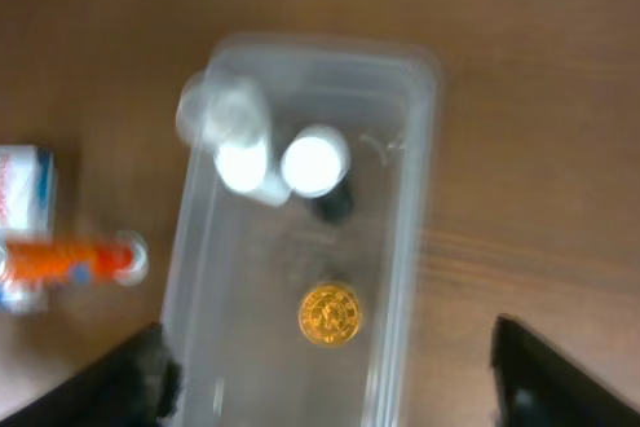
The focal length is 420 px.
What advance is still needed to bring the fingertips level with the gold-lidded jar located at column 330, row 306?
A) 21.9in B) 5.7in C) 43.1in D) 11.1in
B
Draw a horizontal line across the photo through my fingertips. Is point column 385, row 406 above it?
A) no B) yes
A
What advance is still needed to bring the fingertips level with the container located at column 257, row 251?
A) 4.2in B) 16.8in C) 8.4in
C
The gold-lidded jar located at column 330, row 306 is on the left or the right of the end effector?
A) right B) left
A
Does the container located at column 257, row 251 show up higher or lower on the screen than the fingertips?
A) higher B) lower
A
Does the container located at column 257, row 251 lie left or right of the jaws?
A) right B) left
B
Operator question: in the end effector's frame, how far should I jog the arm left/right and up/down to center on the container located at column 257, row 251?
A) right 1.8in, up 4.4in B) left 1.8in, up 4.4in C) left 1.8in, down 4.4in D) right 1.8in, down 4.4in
C
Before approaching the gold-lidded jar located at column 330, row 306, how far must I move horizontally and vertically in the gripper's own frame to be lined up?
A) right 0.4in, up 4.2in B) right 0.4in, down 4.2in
B
